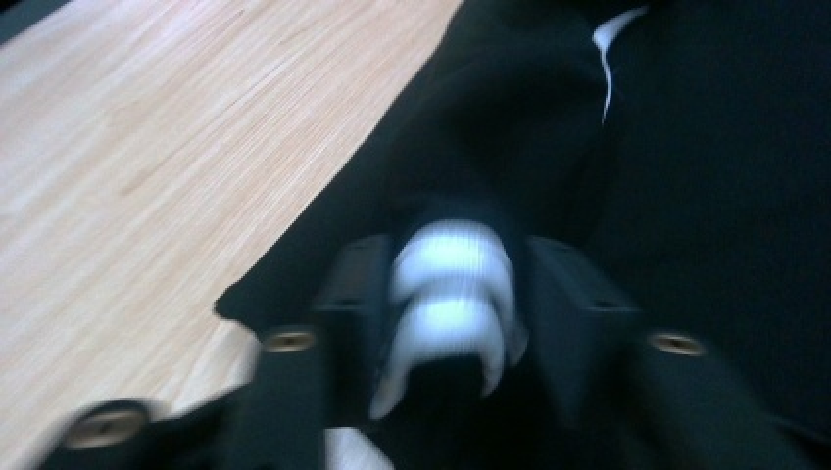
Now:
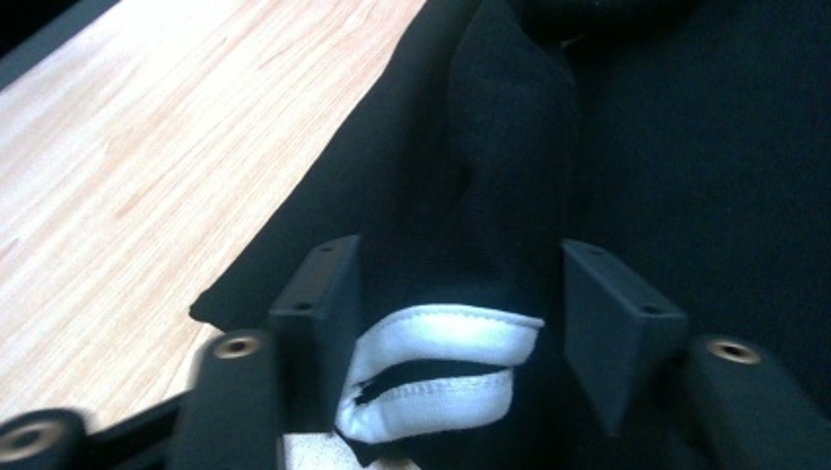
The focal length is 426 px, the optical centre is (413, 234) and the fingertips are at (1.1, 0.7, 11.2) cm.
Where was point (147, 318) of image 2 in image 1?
[156, 309]
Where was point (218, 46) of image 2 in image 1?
[234, 18]
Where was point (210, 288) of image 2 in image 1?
[237, 283]
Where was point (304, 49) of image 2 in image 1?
[331, 27]
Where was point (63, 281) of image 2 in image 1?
[60, 262]
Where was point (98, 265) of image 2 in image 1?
[100, 246]
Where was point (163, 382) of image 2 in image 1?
[177, 381]
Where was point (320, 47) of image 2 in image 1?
[349, 26]
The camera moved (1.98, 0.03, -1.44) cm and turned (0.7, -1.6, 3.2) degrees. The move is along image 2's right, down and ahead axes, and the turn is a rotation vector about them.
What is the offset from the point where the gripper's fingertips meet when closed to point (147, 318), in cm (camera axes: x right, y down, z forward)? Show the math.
Same point in image 1: (156, 309)
Lens distortion: small
Corrected for the turn = (156, 309) rotated by (-0.7, 1.6, -3.2) degrees = (176, 327)
Disparity in x = 176 − 147 = 29 px
Pixels from centre = 176 − 413 = -237 px
Depth = (focal length × move right − pixels from centre × move ahead) ÷ disparity = (426 × 1.98 − (-237) × (-1.44)) ÷ 29 = (843.48 − 341.28) ÷ 29 = 502.2 ÷ 29 = 17.3 cm
Right of the camera = (x − centre x) × depth ÷ focal length = (147 − 413) × 17.3 ÷ 426 = -10.8 cm
Down from the camera = (y − centre y) × depth ÷ focal length = (318 − 234) × 17.3 ÷ 426 = 3.4 cm
Offset = (right, down, depth) − fingertips = (-10.8, 3.4, 17.3) − (1.1, 0.7, 11.2) = (-11.9, 2.7, 6.1) cm
Between the fingers? no
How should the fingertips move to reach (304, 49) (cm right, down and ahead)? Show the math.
Same point in image 1: (331, 27)
Lens distortion: small
Corrected for the turn = (331, 27) rotated by (-0.7, 1.6, -3.2) degrees = (333, 39)
Disparity in x = 333 − 304 = 29 px
Pixels from centre = 333 − 413 = -80 px
Depth = (focal length × move right − pixels from centre × move ahead) ÷ disparity = (426 × 1.98 − (-80) × (-1.44)) ÷ 29 = (843.48 − 115.2) ÷ 29 = 728.28 ÷ 29 = 25.1 cm
Right of the camera = (x − centre x) × depth ÷ focal length = (304 − 413) × 25.1 ÷ 426 = -6.4 cm
Down from the camera = (y − centre y) × depth ÷ focal length = (49 − 234) × 25.1 ÷ 426 = -10.9 cm
Offset = (right, down, depth) − fingertips = (-6.4, -10.9, 25.1) − (1.1, 0.7, 11.2) = (-7.5, -11.6, 13.9) cm
Between the fingers? no
